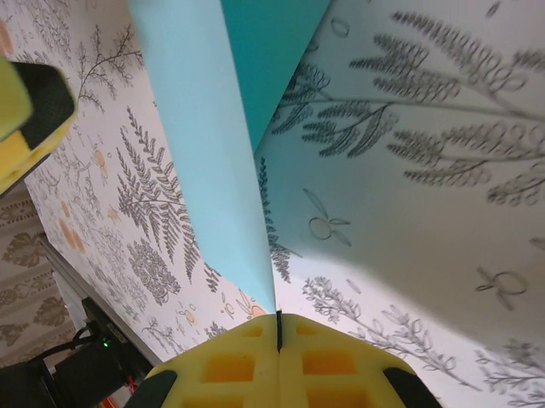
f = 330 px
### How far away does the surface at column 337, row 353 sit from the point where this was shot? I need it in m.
0.070

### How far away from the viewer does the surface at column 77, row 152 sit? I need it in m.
0.254

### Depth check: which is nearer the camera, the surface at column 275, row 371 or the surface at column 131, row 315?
surface at column 275, row 371

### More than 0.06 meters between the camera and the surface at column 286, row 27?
Yes

